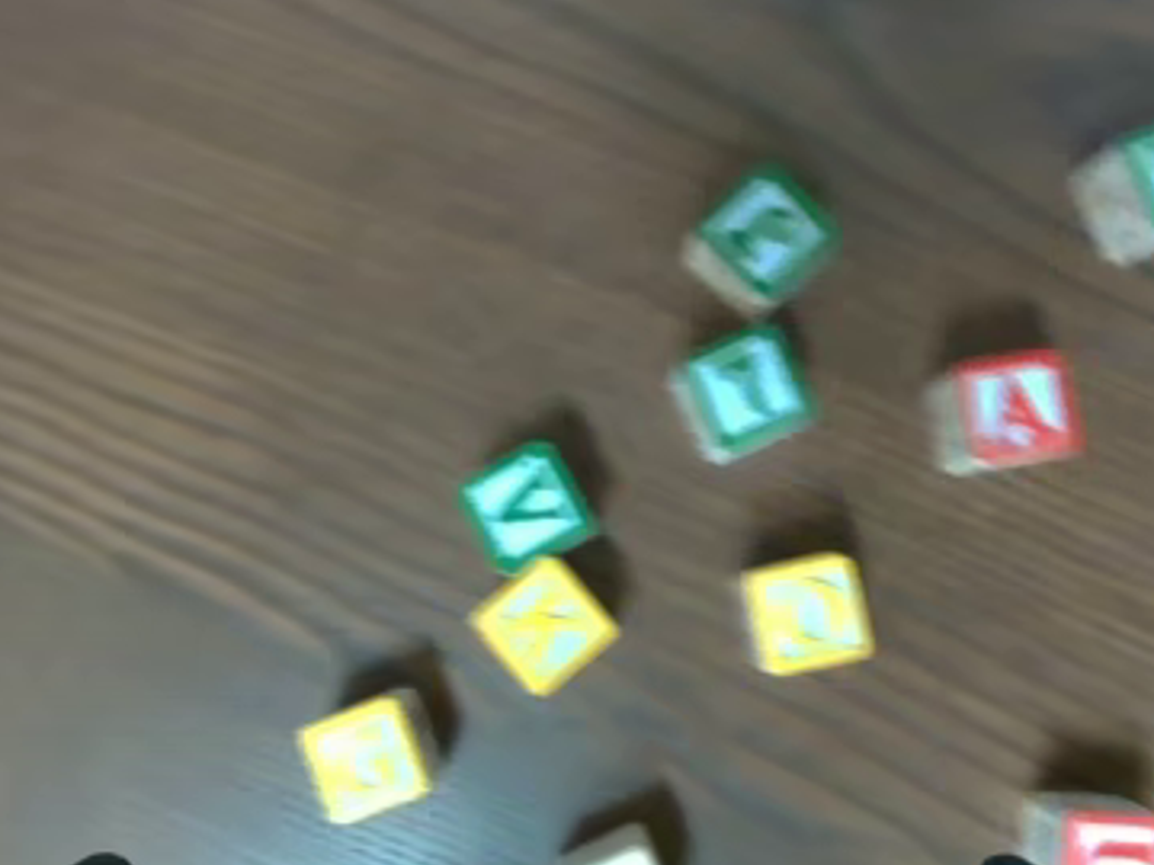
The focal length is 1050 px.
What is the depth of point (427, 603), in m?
0.335
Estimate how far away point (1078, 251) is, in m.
0.326
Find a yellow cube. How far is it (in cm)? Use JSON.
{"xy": [546, 629], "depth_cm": 30.2}
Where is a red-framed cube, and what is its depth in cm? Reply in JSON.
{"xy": [1001, 402], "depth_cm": 29.6}
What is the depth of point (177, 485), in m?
0.341
